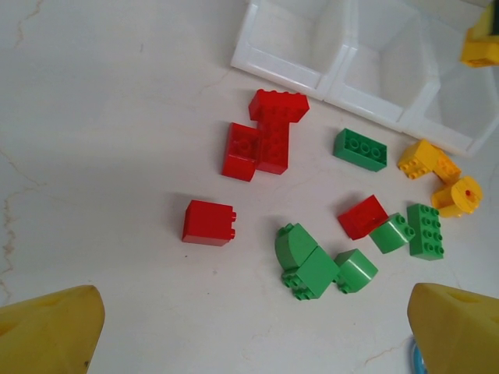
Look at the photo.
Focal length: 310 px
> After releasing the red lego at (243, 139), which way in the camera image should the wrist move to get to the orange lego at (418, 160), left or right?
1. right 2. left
1
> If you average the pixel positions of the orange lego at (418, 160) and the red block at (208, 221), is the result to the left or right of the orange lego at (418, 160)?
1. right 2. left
2
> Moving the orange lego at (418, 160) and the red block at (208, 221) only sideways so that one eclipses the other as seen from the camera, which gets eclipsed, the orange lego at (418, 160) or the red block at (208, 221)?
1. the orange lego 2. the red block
1
